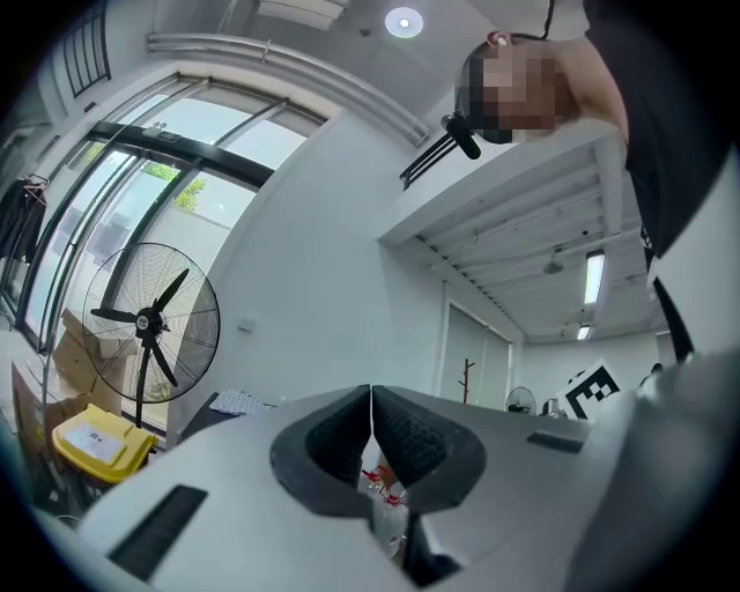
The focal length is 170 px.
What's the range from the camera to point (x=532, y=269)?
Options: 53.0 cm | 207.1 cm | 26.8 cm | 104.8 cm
207.1 cm
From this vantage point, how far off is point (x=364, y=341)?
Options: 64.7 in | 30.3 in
64.7 in
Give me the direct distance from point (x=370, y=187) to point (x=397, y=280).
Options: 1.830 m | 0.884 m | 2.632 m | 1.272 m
1.272 m
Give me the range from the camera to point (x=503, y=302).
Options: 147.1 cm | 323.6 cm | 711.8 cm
323.6 cm
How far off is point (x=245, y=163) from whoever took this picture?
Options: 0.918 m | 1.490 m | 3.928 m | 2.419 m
1.490 m
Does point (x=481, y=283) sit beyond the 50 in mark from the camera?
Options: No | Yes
Yes
